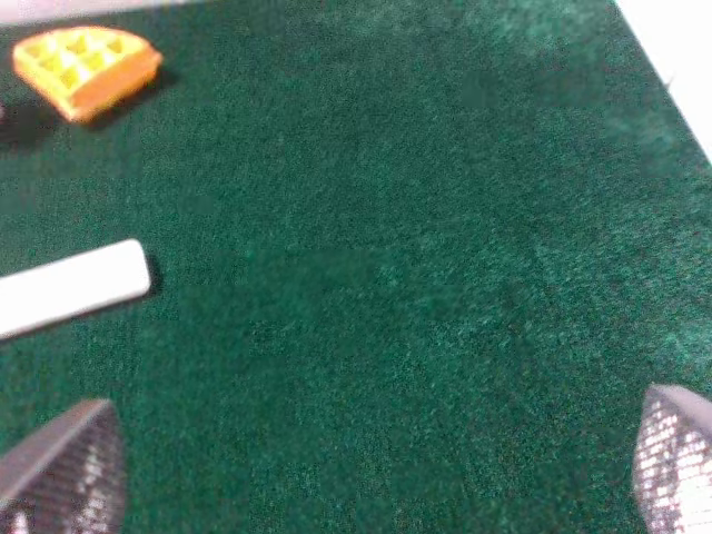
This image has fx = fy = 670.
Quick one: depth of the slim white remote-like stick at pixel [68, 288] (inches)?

17.4

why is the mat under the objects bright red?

It isn't red, the surface is dark green.

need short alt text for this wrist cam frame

A toy-like waffle wedge and a white rounded bar on a dark green textured surface, with gripper tips at the lower corners.

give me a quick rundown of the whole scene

The camera looks down at a mostly empty dark green, fabric-like surface. A yellow-orange waffle-patterned wedge sits at the upper left, and a white rounded bar runs in from the left edge. Two blurry grey gripper tips show in the bottom corners, and there are pale areas beyond the green at the top left and top right.

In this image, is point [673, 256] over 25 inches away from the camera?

nope

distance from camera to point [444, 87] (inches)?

21.4

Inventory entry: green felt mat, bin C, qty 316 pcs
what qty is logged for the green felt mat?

The logged quantity is 316 pcs.

